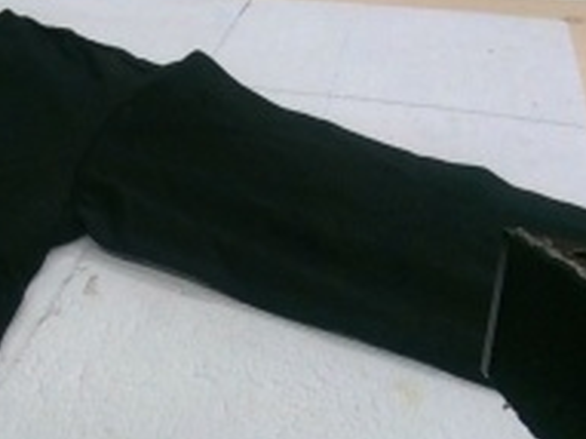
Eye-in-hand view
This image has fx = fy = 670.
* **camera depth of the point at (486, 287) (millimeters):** 247
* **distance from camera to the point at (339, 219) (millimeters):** 271
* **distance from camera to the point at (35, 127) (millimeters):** 313
